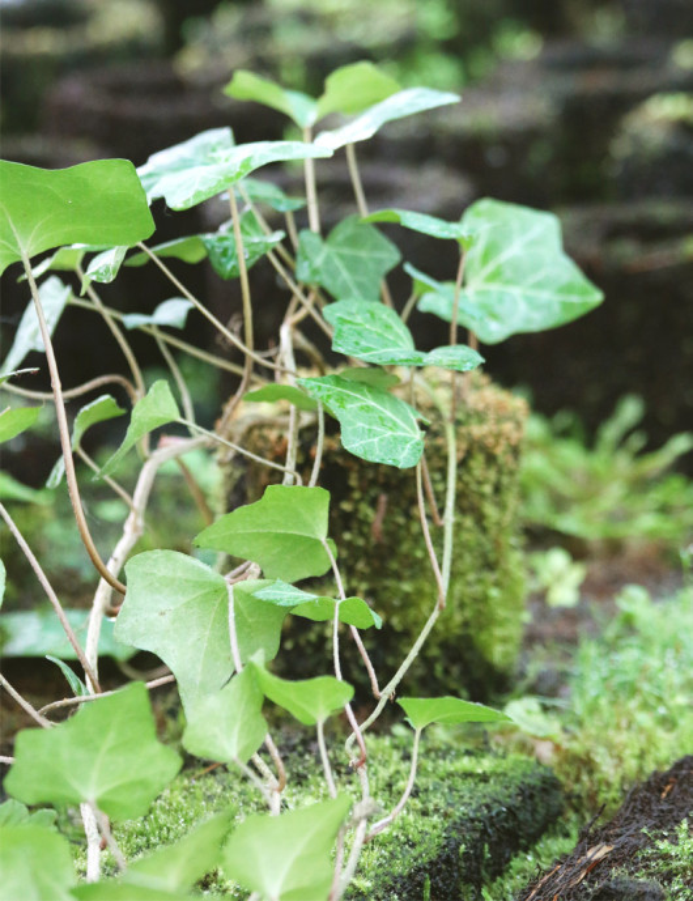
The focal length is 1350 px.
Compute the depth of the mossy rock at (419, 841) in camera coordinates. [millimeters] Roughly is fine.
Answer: 460 millimeters
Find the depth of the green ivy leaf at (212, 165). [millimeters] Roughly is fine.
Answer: 466 millimeters
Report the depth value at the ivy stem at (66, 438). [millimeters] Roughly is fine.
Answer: 438 millimeters
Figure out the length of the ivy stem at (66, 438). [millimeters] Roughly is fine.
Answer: 119 millimeters
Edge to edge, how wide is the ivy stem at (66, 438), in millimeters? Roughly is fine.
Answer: 3 millimeters
